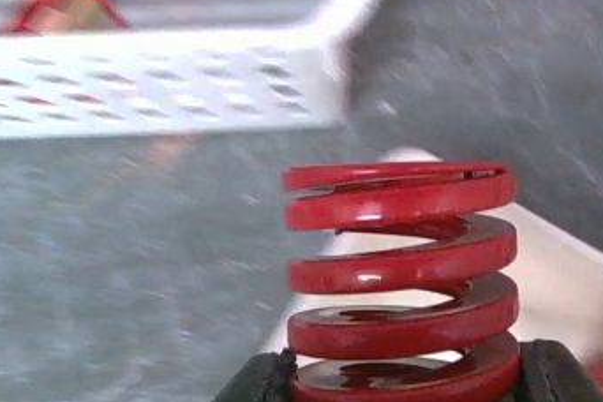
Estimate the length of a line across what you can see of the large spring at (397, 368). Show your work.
True span ≈ 2.7 cm
Endpoints: (298, 371), (516, 365)
Apparent span = √((516 − 298)² + (371 − 365)²) = 218 px
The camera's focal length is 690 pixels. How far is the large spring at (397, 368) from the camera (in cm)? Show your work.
Distance = focal length × true span / apparent span = 690 × 2.7 / 218 = 8.5 cm
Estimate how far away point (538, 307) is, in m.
0.21
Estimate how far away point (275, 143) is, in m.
0.23
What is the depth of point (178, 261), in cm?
22.4
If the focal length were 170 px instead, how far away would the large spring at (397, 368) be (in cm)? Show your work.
Distance = focal length × true span / apparent span = 170 × 2.7 / 218 = 2.1 cm
